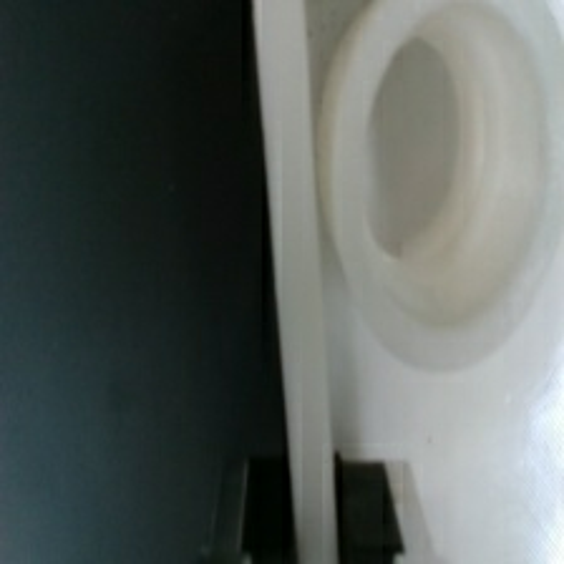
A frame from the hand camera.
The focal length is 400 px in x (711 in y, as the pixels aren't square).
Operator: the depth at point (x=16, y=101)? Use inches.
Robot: 3.8 inches
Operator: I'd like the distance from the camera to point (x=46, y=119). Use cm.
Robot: 9.8 centimetres
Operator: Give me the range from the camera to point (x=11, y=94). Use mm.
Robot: 97 millimetres
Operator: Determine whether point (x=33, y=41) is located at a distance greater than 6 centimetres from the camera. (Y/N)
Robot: Y
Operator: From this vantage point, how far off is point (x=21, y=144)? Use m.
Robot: 0.099 metres
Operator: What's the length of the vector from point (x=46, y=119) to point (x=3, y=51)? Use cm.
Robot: 1.3 centimetres
